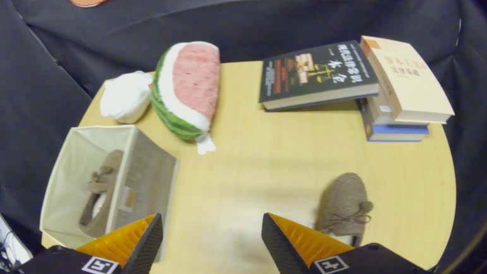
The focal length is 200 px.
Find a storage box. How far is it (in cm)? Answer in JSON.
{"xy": [149, 167], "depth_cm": 33.2}
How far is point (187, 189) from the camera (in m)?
0.394
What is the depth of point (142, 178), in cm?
30.9
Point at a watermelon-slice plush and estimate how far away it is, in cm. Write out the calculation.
Pixel: (188, 67)
Edges: (151, 94), (216, 98)
Span in pixels = sqrt((216 - 151)^2 + (98 - 94)^2) = 65 px
Physical span ≈ 13.8 cm
Depth = focal length * physical span / span in pixels = 200 * 13.8 / 65 = 42.5 cm
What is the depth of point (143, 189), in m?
0.309
